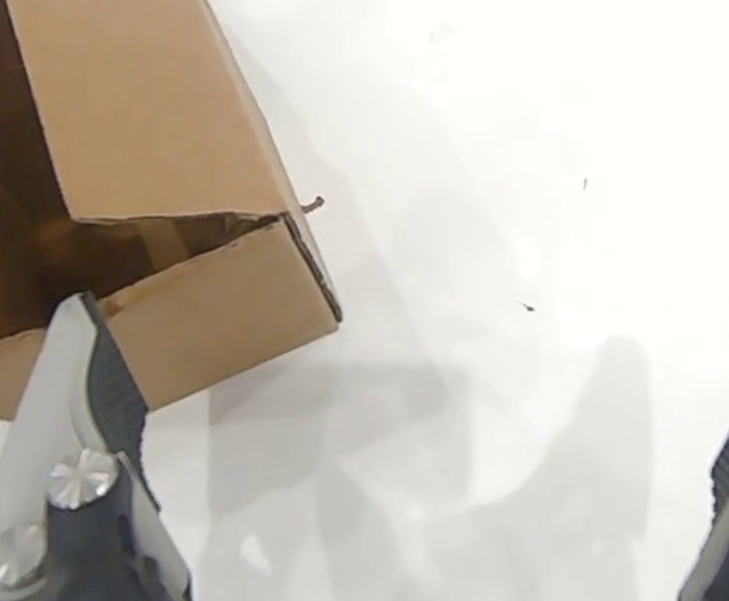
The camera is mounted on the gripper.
From where the picture was taken, point (166, 477) is about 19.9 cm away.
From where the picture was taken, point (698, 140) is about 22.0 cm away.
The segment joining point (166, 477) and point (622, 186) has a length of 16.8 cm.
Point (629, 331) sits 20.2 cm from the camera.
Point (618, 69) sits 23.0 cm from the camera.
As far as I can tell, point (622, 186) is 21.6 cm from the camera.
